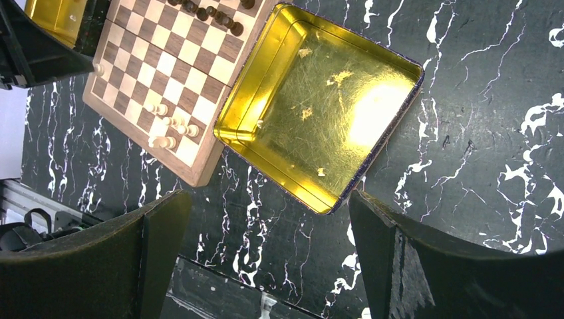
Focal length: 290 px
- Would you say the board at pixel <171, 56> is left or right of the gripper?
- Left
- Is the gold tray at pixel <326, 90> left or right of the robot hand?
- Right
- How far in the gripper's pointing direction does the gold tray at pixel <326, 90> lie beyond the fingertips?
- 195 millimetres
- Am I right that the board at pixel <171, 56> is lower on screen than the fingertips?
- No
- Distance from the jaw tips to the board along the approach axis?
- 291 millimetres
